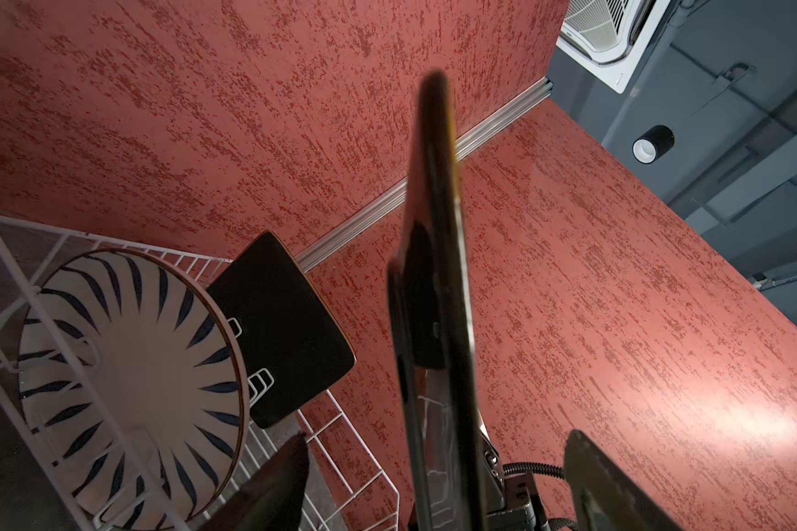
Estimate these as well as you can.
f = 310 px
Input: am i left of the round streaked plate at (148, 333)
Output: no
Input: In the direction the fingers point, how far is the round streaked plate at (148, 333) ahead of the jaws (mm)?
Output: 133 millimetres
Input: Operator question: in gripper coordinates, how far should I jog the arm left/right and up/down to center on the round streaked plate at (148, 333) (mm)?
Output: 217 millimetres left; 56 millimetres down
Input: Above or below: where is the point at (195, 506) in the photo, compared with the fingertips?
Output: below
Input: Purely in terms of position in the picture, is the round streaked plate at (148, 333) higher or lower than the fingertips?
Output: higher
